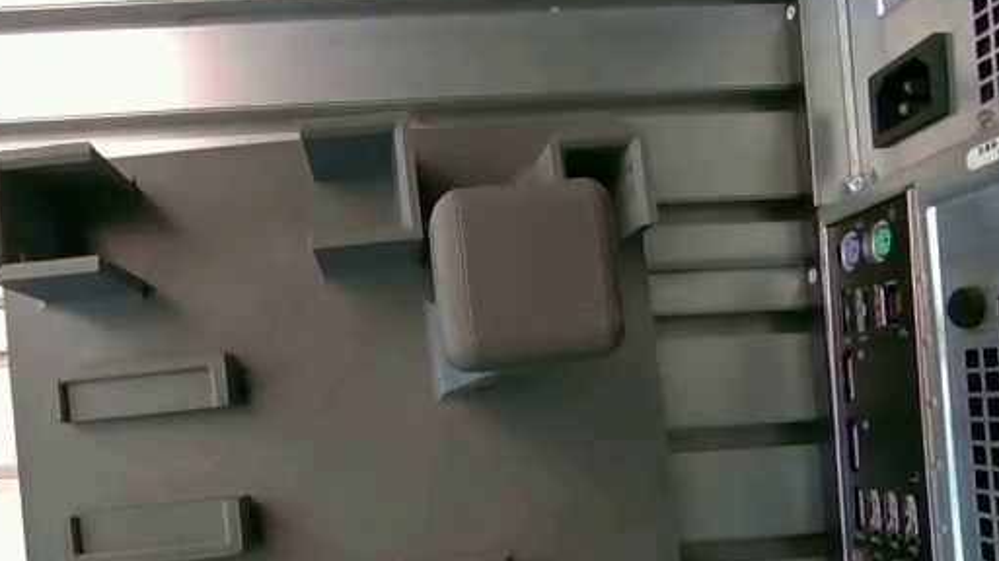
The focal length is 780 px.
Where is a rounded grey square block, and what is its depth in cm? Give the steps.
Pixel: (524, 271)
Edge pixels: (432, 283), (616, 268)
Size in pixels = √((616 − 432)² + (283 − 268)²) = 185 px
Real size ≈ 2.9 cm
Distance from the camera = focal length × real size / size in pixels = 780 × 2.9 / 185 = 12.2 cm
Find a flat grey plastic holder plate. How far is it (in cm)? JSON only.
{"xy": [330, 476], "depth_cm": 25.7}
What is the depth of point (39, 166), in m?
0.223
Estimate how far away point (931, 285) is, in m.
0.208
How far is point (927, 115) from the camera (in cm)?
22.4
